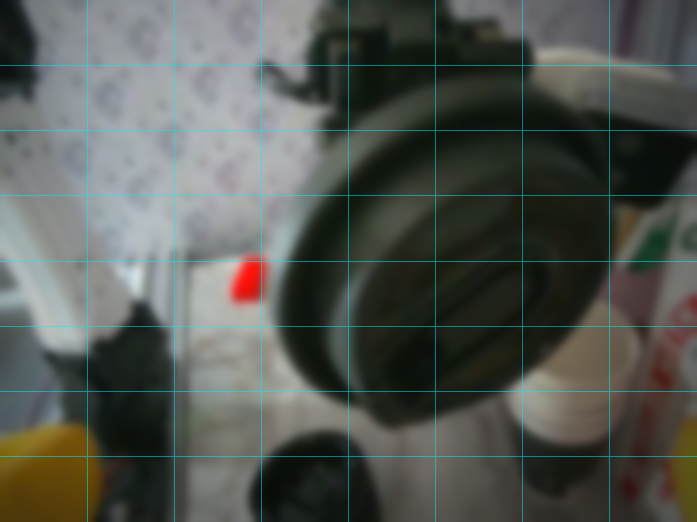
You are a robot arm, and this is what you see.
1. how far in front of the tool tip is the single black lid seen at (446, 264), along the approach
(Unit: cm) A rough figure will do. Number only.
4
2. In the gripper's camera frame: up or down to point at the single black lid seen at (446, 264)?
up
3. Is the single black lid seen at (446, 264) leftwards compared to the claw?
no
